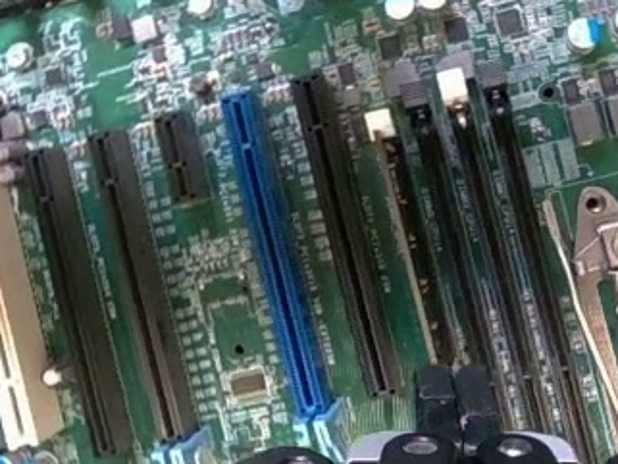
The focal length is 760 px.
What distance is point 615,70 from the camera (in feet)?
0.636

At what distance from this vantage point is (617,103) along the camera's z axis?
18.8cm

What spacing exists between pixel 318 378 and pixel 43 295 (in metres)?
0.087

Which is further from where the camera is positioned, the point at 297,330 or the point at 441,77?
the point at 297,330

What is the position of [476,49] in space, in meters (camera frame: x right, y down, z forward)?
(0.046, -0.050, 0.202)

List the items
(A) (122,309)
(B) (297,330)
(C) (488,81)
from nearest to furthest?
(C) (488,81) < (B) (297,330) < (A) (122,309)

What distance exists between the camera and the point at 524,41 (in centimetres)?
19.9

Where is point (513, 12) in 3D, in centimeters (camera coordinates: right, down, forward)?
(5.6, -6.0, 19.8)

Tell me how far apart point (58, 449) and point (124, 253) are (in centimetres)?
6.6

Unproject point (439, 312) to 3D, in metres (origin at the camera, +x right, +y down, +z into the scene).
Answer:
(0.036, 0.022, 0.207)

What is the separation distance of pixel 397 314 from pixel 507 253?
0.035 m

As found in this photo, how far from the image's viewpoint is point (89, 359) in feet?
0.732

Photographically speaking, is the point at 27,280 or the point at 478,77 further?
the point at 27,280

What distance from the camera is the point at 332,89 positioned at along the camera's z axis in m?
0.212

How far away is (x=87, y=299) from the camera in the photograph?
227mm

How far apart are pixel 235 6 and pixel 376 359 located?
0.107 m

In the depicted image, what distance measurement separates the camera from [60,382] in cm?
22.5

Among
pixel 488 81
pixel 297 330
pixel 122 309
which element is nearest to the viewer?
pixel 488 81

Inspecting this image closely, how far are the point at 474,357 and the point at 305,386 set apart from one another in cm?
4.7

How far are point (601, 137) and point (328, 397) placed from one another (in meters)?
0.102

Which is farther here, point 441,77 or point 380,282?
point 380,282

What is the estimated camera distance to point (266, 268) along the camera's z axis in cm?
20.9

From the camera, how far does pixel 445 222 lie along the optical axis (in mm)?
203
